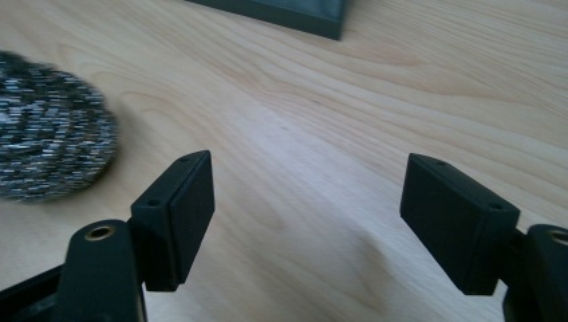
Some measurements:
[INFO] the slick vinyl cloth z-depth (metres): Not in frame.
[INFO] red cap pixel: No red cap visible.
